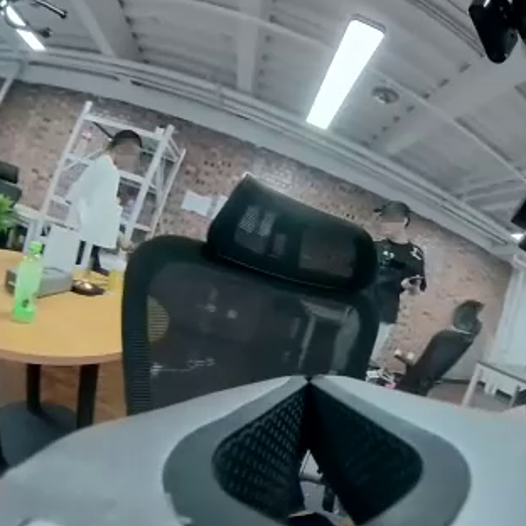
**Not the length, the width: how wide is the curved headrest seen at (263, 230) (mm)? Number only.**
145

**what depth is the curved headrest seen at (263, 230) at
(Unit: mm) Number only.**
409

